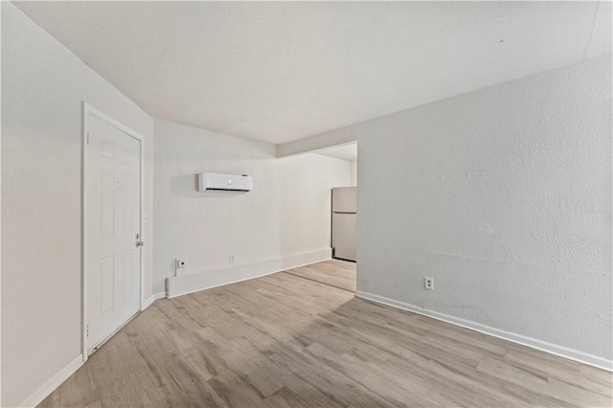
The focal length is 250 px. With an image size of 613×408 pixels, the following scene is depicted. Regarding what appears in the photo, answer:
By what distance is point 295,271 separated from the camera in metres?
4.86

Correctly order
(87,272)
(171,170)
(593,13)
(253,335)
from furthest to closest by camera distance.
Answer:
(171,170), (253,335), (87,272), (593,13)

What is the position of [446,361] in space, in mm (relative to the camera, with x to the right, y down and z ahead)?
(1117, 1254, 2029)

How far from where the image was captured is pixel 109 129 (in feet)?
7.89

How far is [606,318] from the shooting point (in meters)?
1.95

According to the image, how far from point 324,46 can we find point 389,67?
64cm

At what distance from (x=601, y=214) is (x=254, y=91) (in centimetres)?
312

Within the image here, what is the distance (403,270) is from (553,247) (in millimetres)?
1368

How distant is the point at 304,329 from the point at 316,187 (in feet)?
11.8

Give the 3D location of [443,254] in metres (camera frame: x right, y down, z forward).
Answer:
(1.49, 0.54, 2.76)

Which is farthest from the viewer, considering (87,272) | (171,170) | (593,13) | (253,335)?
(171,170)

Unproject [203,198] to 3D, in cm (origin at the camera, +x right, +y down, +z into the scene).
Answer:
(-155, -8, 384)

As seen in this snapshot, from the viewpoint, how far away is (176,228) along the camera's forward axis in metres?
3.57

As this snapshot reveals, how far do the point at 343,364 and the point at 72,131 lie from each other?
2732 mm

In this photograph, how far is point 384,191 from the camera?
10.7ft

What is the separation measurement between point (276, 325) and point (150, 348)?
1.13 m

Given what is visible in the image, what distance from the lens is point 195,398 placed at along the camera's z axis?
1646mm

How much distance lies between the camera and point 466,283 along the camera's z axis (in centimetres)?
260

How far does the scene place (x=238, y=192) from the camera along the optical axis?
4.22 m

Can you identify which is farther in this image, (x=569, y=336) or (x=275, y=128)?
(x=275, y=128)

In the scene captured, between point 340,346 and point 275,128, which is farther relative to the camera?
point 275,128

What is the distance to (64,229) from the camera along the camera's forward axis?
1836 mm

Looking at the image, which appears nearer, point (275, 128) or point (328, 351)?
point (328, 351)
